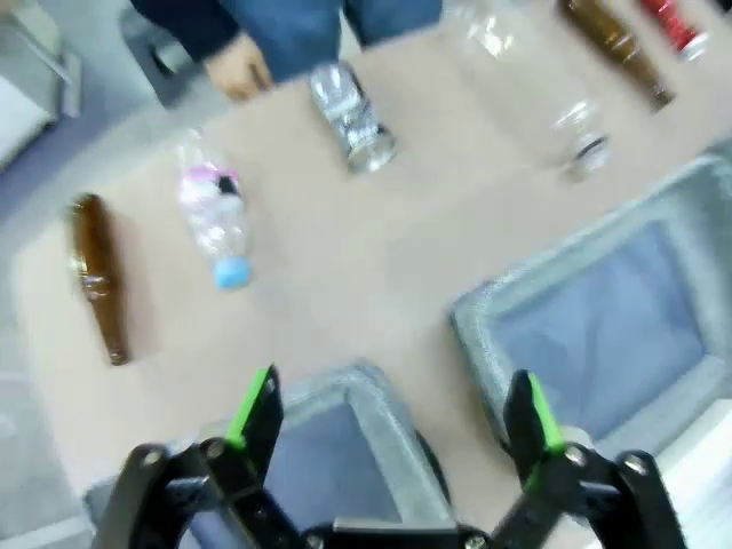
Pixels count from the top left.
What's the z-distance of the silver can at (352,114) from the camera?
That's 37.5 cm.
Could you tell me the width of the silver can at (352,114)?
I'd say 4.5 cm.
